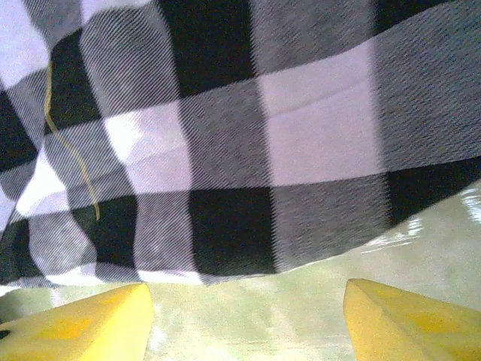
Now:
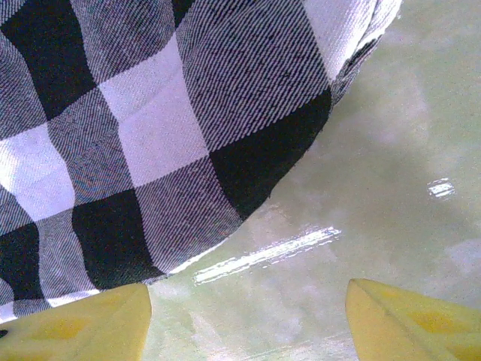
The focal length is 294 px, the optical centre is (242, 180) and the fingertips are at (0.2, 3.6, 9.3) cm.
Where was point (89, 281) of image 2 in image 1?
[192, 264]
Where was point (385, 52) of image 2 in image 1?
out of view
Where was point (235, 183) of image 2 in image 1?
[406, 206]
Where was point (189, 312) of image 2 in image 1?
[272, 307]
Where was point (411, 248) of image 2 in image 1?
out of view
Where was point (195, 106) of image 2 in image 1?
[380, 122]
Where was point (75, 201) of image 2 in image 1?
[191, 185]
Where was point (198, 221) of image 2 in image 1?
[346, 234]
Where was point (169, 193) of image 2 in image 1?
[316, 201]
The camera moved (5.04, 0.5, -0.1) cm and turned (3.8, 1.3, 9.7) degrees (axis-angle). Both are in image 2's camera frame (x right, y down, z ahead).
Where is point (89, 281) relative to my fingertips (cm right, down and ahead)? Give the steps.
In image 1: (192, 264)
Lens distortion: small
With the camera's turn undone = (192, 264) rotated by (-3.8, -1.3, -9.7) degrees = (201, 294)
Disparity in x = 201 − 89 = 112 px
Pixels from centre = 201 − 242 = -41 px
Depth = (focal length × move right − pixels from centre × move ahead) / disparity = (294 × 5.04 − (-41) × (-0.1)) / 112 = (1481.76 − 4.1) / 112 = 1477.66 / 112 = 13.2 cm
Right of the camera = (x − centre x) × depth / focal length = (89 − 242) × 13.2 / 294 = -6.9 cm
Down from the camera = (y − centre y) × depth / focal length = (281 − 180) × 13.2 / 294 = 4.5 cm
Offset = (right, down, depth) − fingertips = (-6.9, 4.5, 13.2) − (0.2, 3.6, 9.3) = (-7.1, 0.9, 3.9) cm
Between the fingers? no
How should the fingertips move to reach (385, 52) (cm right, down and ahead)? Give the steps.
In image 1: out of view, so can't triangulate
Estimated depth ≈ 9.5 cm
Right of the camera = (x − centre x) × depth / focal length = (385 − 242) × 9.5 / 294 = 4.6 cm
Down from the camera = (y − centre y) × depth / focal length = (52 − 180) × 9.5 / 294 = -4.1 cm
Offset = (right, down, depth) − fingertips = (4.6, -4.1, 9.5) − (0.2, 3.6, 9.3) = (4.4, -7.7, 0.2) cm
Between the fingers? no
